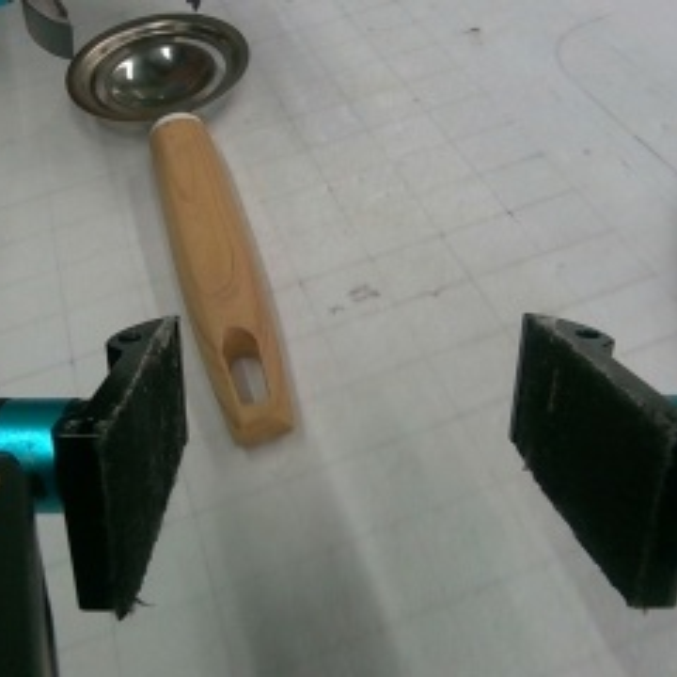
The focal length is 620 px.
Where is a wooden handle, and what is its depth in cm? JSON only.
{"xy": [224, 286], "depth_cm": 16.9}
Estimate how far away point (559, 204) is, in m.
0.194
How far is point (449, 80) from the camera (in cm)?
23.7
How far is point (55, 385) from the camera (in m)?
0.178
